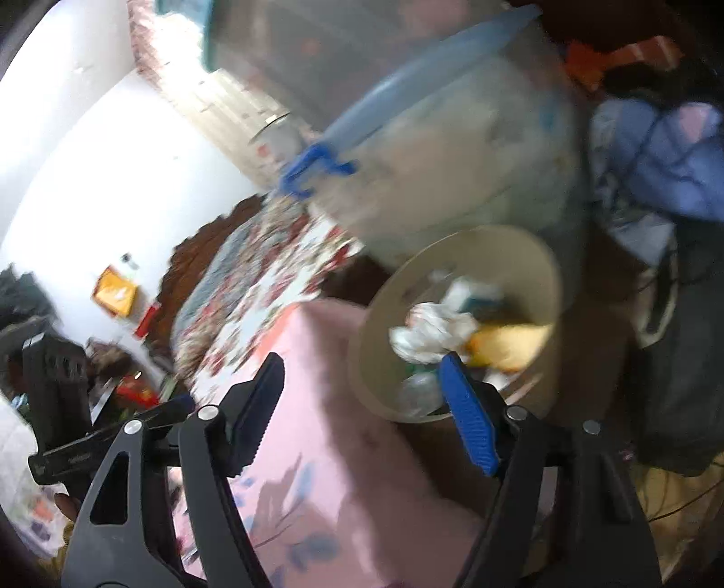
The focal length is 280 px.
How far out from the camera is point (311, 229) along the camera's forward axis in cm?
131.0

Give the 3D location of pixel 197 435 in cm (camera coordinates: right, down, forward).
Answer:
(-4.7, 4.2, 6.2)

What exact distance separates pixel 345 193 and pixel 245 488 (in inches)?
16.21

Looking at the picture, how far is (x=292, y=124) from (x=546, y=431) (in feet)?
1.617

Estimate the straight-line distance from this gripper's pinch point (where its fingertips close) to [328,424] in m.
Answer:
0.134

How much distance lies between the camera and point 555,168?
0.248 meters

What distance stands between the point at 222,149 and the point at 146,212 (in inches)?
35.70

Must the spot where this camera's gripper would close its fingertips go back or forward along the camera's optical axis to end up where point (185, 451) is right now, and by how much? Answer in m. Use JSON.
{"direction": "back", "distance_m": 0.073}

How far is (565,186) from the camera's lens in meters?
0.268

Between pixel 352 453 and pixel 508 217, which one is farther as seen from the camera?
pixel 508 217

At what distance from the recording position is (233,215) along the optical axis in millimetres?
2258

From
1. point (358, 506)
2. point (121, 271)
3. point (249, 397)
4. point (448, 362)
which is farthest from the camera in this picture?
point (121, 271)

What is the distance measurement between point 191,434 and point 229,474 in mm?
16

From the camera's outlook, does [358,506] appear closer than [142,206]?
Yes

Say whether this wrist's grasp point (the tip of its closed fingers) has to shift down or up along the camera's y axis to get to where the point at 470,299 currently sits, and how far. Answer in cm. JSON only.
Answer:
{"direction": "up", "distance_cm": 2.7}

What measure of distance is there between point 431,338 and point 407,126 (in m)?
0.197

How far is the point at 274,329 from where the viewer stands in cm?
53.2

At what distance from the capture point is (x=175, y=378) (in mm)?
1761

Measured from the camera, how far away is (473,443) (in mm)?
74

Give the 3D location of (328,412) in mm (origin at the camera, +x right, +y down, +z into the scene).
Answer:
(-31, 115, 246)

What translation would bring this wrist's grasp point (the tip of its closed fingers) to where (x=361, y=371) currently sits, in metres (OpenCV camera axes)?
(-0.001, 0.046, 0.148)

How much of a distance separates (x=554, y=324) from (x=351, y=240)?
635mm

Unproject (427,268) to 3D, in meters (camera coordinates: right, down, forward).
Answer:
(0.082, -0.028, 0.342)

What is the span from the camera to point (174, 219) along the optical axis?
2.026 metres

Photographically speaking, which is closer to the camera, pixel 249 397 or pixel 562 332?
pixel 249 397

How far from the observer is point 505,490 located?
46 millimetres

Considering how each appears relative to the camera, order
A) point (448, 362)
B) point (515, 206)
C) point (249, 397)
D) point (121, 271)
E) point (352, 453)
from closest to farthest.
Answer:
point (249, 397)
point (448, 362)
point (352, 453)
point (515, 206)
point (121, 271)
